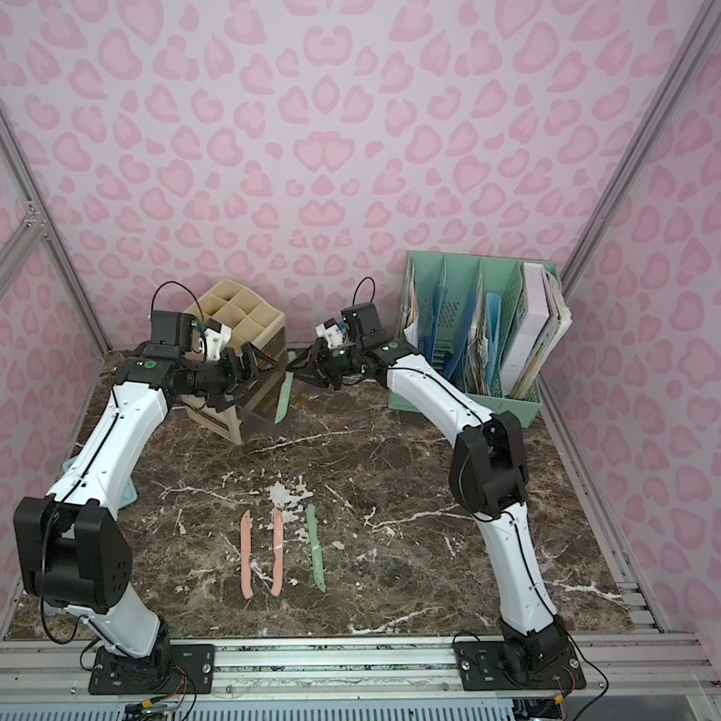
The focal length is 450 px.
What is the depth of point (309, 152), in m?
0.897
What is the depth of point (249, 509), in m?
0.938
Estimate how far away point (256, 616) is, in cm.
80.6
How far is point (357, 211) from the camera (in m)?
0.987
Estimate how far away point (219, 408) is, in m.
0.797
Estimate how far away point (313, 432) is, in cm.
105.5
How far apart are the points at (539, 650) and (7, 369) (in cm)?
103.4
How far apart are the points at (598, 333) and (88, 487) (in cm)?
108.4
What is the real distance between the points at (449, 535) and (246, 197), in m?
0.816
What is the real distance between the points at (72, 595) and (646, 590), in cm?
101.4
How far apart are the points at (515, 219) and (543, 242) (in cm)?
10.3
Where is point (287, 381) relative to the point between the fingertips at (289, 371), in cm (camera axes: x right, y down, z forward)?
-0.5, 2.2, -0.8
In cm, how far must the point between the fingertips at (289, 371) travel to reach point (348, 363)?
15.0
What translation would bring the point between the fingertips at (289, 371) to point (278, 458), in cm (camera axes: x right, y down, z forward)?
-2.7, 19.6, 6.8
